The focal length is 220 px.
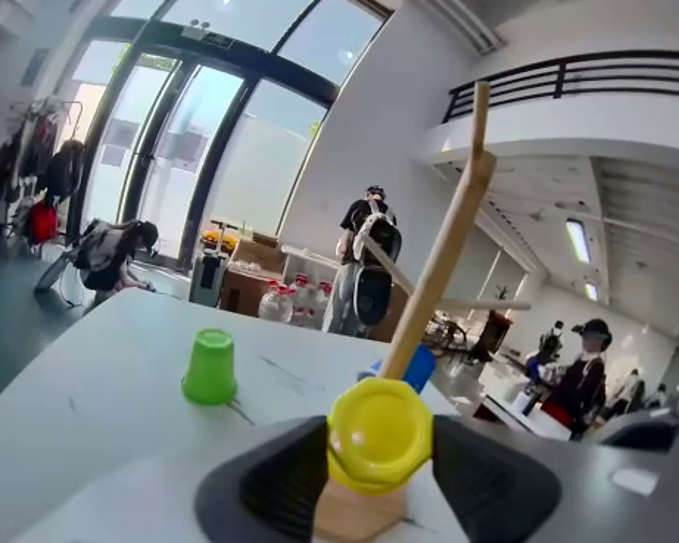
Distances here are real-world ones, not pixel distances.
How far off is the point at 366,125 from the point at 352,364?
2848mm

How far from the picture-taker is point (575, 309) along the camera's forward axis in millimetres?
3316

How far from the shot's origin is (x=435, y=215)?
3.08 m

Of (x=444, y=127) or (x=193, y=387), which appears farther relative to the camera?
(x=444, y=127)

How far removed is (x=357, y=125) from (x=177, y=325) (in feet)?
9.29

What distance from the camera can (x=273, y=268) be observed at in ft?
7.30

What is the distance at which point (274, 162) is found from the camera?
2564 millimetres

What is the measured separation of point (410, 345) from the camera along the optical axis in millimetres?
159

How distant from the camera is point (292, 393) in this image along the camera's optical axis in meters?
0.30

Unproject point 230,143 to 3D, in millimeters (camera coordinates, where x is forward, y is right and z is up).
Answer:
(2352, -1258, 1470)

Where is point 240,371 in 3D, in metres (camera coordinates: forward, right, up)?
(0.314, -0.157, -0.149)

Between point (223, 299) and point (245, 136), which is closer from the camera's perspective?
point (223, 299)

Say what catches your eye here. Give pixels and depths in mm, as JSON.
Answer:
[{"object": "yellow cup", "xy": [377, 436], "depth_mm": 76}, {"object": "trunk", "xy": [436, 271], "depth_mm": 151}]

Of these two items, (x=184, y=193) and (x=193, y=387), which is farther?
(x=184, y=193)

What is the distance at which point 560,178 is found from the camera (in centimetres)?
160.5

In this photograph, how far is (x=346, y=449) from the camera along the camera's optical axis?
74 millimetres

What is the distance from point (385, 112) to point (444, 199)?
1464mm

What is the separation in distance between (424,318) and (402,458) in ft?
0.34
